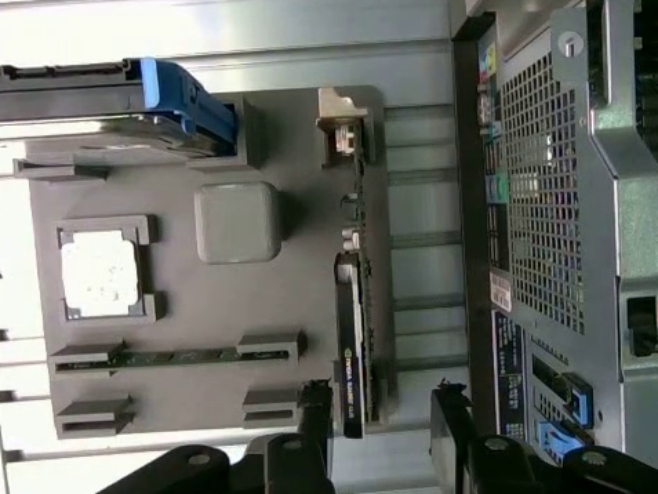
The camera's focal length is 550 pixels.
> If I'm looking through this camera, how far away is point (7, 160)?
About 13 in.
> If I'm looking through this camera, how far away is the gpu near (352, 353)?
About 10 in.
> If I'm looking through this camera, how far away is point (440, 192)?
About 13 in.
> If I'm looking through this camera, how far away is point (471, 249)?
About 13 in.
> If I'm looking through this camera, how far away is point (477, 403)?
About 13 in.
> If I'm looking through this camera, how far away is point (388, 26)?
About 13 in.
